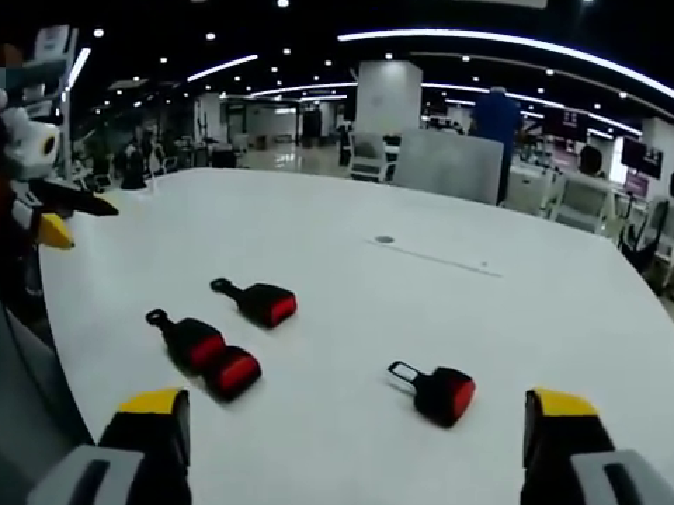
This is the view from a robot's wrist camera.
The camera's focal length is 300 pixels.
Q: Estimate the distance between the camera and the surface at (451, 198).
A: approx. 1.060 m
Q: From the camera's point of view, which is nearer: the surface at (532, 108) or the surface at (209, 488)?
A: the surface at (209, 488)
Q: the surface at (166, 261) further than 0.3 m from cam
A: yes
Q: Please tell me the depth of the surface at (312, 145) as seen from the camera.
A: approx. 5.974 m
